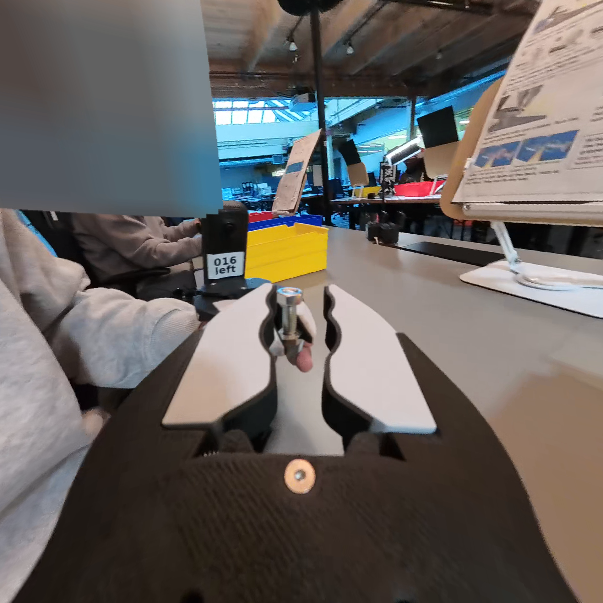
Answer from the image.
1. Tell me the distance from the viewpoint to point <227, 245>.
26.3 cm
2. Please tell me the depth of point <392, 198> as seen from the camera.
233.8 cm
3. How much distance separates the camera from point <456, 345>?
32.3 cm
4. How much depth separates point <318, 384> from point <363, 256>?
45.8 cm
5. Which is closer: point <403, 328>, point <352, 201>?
Point <403, 328>
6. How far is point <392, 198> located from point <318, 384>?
244.4 cm
